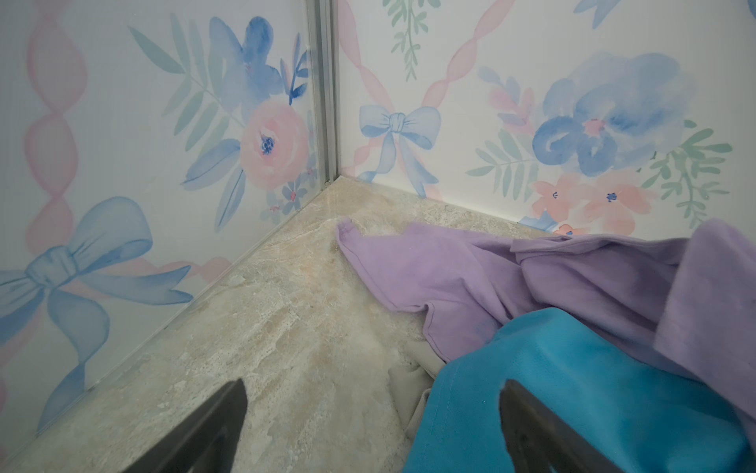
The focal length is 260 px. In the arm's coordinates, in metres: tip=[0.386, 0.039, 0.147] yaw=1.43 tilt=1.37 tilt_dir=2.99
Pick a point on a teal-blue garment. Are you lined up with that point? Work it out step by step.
Teal-blue garment: pixel (660, 424)
Spot straight below the gripper: below the picture
Error right in the picture ≈ 0.161 m
Error up in the picture ≈ 0.013 m
Picture right, in the arm's axes = (cos(yaw), sin(yaw)) = (cos(1.43), sin(1.43)) = (0.140, 0.990)
Picture up, in the arm's axes = (-sin(yaw), cos(yaw)) = (-0.990, 0.140)
Move = error right × picture right + error up × picture up = 0.161 × (0.140, 0.990) + 0.013 × (-0.990, 0.140) = (0.010, 0.161) m
Target = tip + move = (0.386, 0.039) + (0.010, 0.161) = (0.396, 0.200) m
Length of the move = √(0.010² + 0.161²) = 0.161 m
Lined up (within 0.02 m)? 0.161 ≥ 0.02, so no
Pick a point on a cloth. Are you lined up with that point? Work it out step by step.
Cloth: pixel (442, 271)
Spot straight below the gripper: below the picture
Error right in the picture ≈ 0.085 m
Error up in the picture ≈ 0.170 m
Picture right, in the arm's axes = (cos(yaw), sin(yaw)) = (cos(1.43), sin(1.43)) = (0.140, 0.990)
Picture up, in the arm's axes = (-sin(yaw), cos(yaw)) = (-0.990, 0.140)
Move = error right × picture right + error up × picture up = 0.085 × (0.140, 0.990) + 0.170 × (-0.990, 0.140) = (-0.156, 0.108) m
Target = tip + move = (0.386, 0.039) + (-0.156, 0.108) = (0.230, 0.147) m
Length of the move = √((-0.156)² + 0.108²) = 0.190 m
Lined up (within 0.02 m)? 0.190 ≥ 0.02, so no
